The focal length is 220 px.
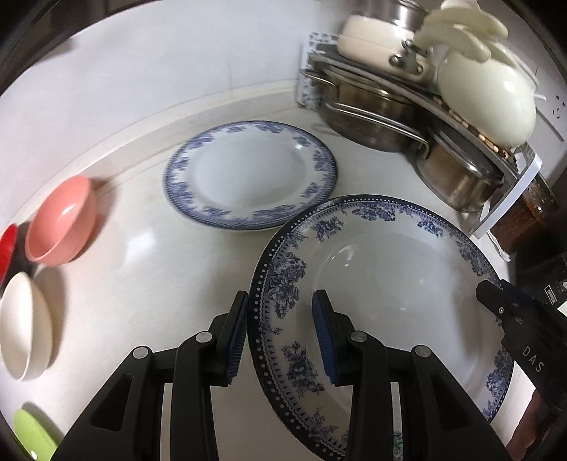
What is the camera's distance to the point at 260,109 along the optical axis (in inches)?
12.69

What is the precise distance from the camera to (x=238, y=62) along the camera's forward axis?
24.2cm

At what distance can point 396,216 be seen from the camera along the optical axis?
15.6 centimetres

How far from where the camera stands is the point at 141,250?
0.609 ft

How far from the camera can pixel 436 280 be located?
0.145 metres

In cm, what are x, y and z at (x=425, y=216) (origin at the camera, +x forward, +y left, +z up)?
(15.3, -12.1, 2.1)

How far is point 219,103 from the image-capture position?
0.276m

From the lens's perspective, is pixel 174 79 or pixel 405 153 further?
pixel 405 153

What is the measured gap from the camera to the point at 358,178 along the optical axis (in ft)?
0.840

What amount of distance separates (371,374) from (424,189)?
29.5 centimetres

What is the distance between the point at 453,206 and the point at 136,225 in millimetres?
416

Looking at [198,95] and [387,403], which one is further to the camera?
[198,95]

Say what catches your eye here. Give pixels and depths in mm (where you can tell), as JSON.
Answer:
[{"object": "large blue-and-white floral plate", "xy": [389, 283], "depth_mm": 152}, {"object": "white bowl", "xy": [22, 330]}, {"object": "smaller blue-patterned plate", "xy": [247, 178], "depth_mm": 243}, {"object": "red bowl", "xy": [6, 248]}, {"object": "pink bowl", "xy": [60, 226]}]

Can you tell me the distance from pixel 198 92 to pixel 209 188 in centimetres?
16.5

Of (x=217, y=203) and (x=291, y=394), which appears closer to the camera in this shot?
(x=291, y=394)

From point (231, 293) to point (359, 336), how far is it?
0.119m

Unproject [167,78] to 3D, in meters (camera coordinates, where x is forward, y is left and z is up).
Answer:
(0.202, 0.153, 0.218)

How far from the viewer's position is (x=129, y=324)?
146 mm
